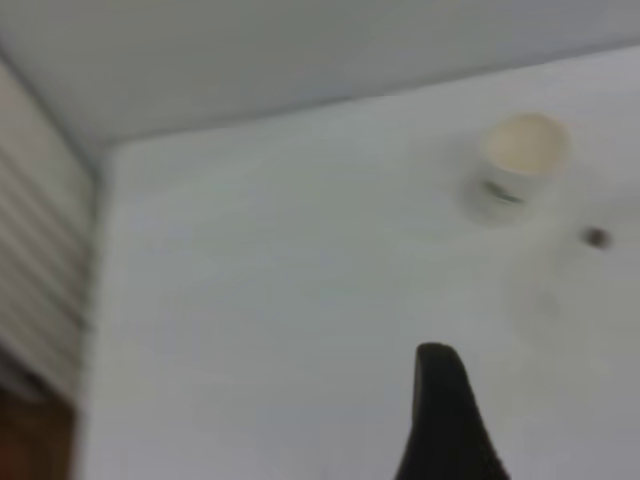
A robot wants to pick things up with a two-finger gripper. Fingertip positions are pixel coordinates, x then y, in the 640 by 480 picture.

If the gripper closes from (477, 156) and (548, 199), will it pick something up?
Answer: Yes

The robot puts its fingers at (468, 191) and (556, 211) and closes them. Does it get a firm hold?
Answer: No

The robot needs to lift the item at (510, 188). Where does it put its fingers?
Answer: [[479, 154], [565, 170]]

